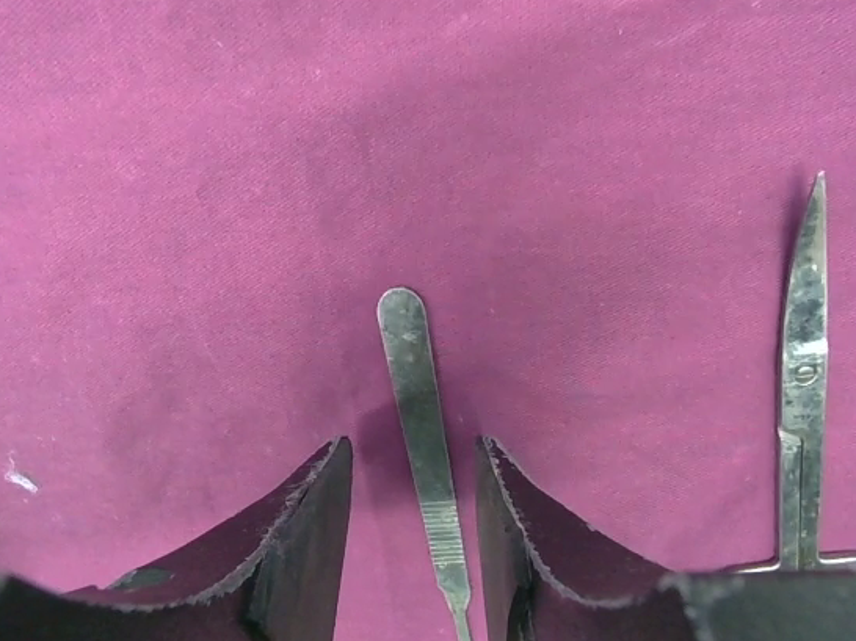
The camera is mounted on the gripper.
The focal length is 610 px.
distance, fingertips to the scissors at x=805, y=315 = 0.095 metres
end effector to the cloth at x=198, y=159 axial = 0.036 metres
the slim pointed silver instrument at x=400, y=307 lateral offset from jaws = 0.003 metres to the left
